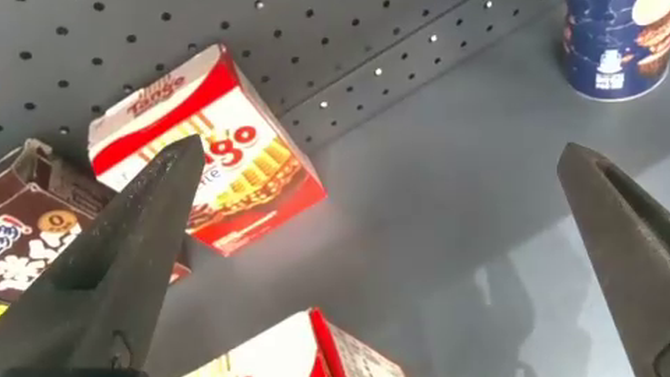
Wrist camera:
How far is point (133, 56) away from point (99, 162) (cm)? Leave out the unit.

7.0

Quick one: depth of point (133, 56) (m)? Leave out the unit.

0.283

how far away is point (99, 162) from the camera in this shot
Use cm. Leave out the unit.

26.3

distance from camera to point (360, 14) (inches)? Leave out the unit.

12.5

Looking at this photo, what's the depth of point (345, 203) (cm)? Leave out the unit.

35.8

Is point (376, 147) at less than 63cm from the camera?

Yes

